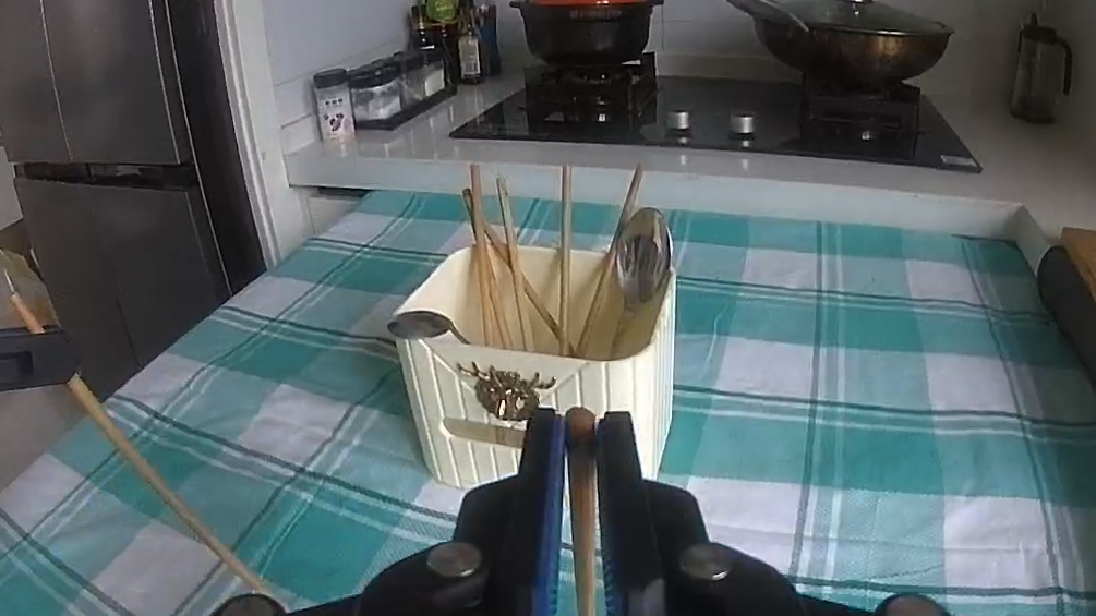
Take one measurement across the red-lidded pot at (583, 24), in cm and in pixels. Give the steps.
Physical size ≈ 20.5 cm
Edge pixels: (522, 18), (650, 18)
Apparent size = 650 - 522 = 128 px
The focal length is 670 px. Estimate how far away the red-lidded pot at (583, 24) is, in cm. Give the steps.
Depth = focal length * physical size / apparent size = 670 * 20.5 / 128 = 107.3 cm
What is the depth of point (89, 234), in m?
1.186
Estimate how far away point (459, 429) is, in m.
0.410
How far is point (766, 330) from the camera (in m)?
0.588
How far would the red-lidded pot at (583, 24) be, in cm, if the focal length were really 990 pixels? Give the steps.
Depth = focal length * physical size / apparent size = 990 * 20.5 / 128 = 158.6 cm
